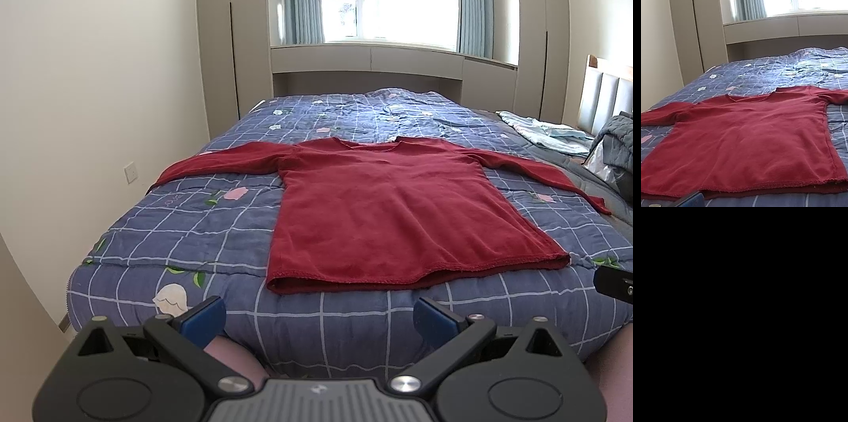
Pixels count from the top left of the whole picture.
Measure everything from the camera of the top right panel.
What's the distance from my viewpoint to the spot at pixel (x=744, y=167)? 377 mm
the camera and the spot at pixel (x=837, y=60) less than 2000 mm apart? Yes
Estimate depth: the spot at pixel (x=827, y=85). 804 mm
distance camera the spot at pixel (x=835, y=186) 302 mm
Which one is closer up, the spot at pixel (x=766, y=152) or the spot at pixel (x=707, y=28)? The spot at pixel (x=766, y=152)
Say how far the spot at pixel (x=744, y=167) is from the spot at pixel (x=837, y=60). 1085 mm
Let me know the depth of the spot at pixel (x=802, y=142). 445 mm
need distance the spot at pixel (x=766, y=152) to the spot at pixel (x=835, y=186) 151 mm
